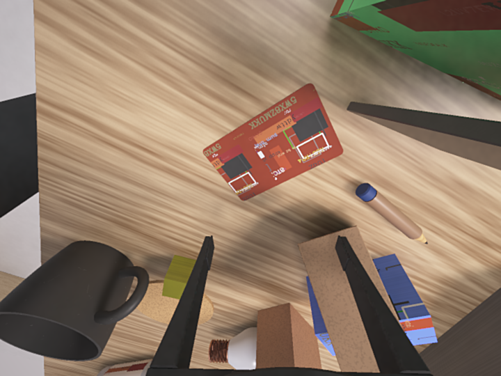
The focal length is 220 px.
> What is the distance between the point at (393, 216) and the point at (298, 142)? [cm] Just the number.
9.3
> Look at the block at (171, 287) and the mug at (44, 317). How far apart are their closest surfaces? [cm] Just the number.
1.3
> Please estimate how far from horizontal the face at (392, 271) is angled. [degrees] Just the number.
90
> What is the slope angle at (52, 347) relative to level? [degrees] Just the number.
90
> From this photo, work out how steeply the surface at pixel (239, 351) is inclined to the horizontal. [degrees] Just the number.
72
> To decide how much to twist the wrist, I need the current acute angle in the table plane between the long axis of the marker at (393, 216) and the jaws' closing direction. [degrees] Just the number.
39
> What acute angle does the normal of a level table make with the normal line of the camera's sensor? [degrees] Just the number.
35
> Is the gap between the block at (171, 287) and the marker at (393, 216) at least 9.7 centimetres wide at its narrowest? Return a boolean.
true
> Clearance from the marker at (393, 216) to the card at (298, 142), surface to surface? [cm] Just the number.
3.0
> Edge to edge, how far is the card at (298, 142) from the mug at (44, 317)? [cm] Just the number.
11.5
